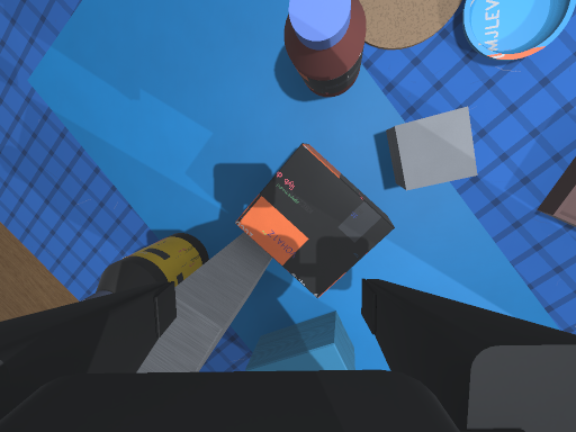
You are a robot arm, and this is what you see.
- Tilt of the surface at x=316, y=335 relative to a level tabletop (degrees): 90
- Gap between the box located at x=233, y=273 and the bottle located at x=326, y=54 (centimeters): 13
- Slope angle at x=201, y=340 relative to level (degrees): 0
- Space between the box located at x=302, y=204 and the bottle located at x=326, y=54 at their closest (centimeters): 4
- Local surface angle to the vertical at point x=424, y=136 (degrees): 90
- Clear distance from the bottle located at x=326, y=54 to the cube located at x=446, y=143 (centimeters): 5
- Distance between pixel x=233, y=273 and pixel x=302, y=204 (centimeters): 7
